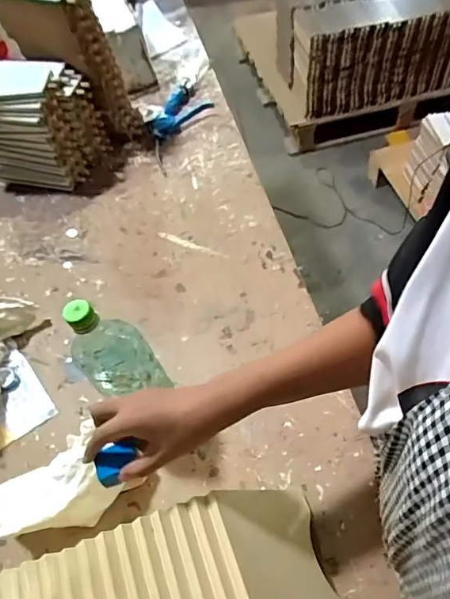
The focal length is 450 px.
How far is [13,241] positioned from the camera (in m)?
0.977

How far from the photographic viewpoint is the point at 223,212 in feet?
2.998

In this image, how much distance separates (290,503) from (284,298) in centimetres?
34.6

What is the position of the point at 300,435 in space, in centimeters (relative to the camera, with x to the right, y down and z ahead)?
(10.2, 18.5, 57.5)

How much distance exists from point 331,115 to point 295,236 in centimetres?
71.5

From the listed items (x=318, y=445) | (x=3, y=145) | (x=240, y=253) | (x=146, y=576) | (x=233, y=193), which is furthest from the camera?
(x=3, y=145)

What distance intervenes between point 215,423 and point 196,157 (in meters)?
0.732

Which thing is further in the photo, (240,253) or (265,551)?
(240,253)

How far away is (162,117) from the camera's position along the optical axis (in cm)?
112.5

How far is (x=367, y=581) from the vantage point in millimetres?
430

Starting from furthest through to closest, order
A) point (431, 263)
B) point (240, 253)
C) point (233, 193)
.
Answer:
point (233, 193) → point (240, 253) → point (431, 263)

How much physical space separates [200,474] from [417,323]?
1.284 feet

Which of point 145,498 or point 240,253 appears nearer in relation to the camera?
point 145,498

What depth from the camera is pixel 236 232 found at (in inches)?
34.18

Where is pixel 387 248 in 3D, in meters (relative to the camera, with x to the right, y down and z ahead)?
(0.747, -0.194, 2.125)

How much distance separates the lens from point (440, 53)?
8.051 ft

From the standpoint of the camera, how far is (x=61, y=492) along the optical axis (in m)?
0.528

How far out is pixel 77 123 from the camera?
3.427ft

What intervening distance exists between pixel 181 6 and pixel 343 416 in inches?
51.62

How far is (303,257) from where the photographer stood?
6.841ft

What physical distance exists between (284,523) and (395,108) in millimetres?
2504

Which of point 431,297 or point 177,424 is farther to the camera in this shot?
point 177,424

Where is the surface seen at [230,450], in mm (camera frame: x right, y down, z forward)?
(7, 204, 577)
